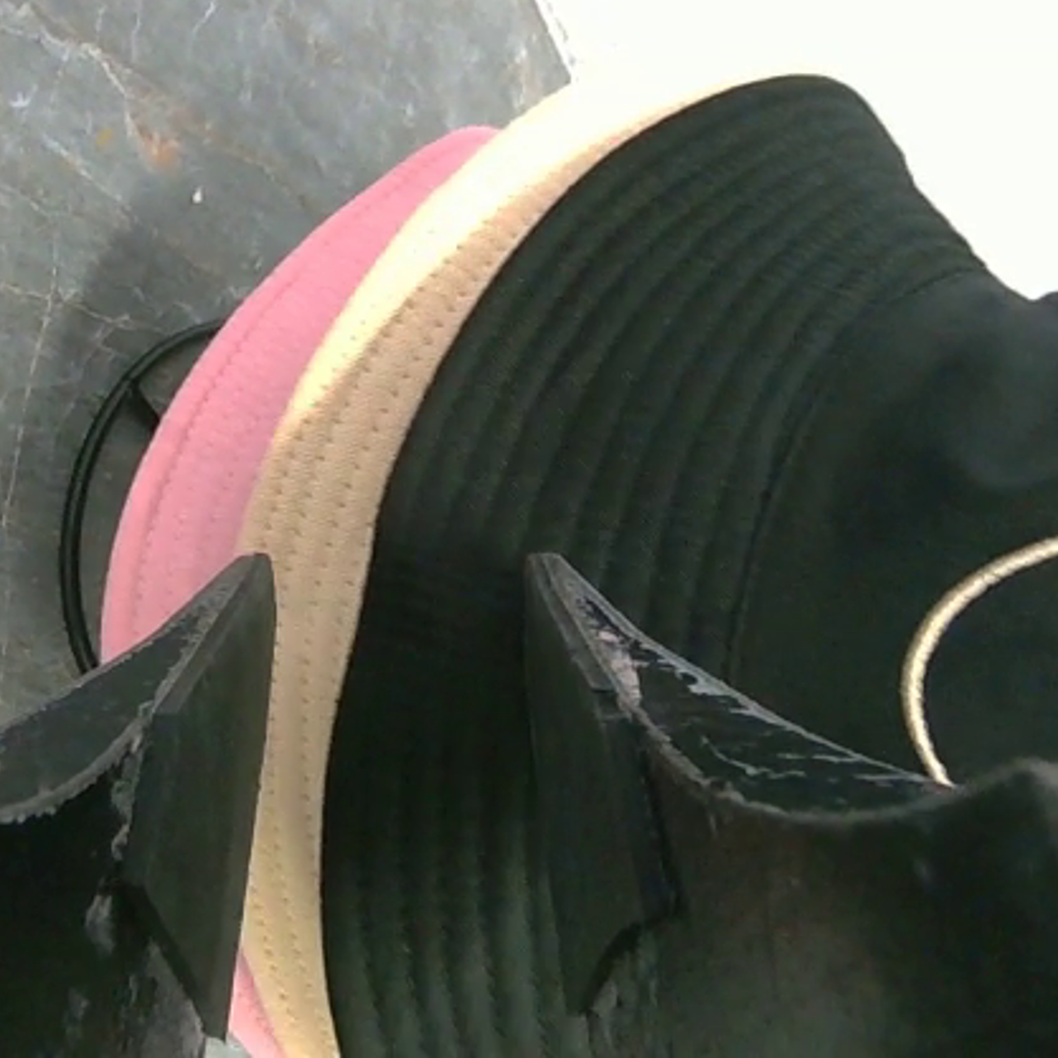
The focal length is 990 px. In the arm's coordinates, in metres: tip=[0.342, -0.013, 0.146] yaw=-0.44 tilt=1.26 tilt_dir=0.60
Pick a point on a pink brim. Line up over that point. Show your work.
Pink brim: pixel (201, 463)
Spot straight below the gripper: (384, 574)
Error right in the image ~ 0.002 m
Error up in the image ~ 0.019 m
Image right, in the arm's axes = (cos(yaw), sin(yaw)) = (cos(-0.44), sin(-0.44)) = (0.905, -0.426)
Image up, in the arm's axes = (-sin(yaw), cos(yaw)) = (0.426, 0.905)
Move = error right * image right + error up * image up = 0.002 * (0.905, -0.426) + 0.019 * (0.426, 0.905) = (0.010, 0.016) m
Goal = tip + move = (0.342, -0.013) + (0.010, 0.016) = (0.352, 0.003) m
Distance to move = sqrt(0.010**2 + 0.016**2) = 0.019 m
Lined up before moving (within 0.02 m)? 0.019 < 0.02, so yes
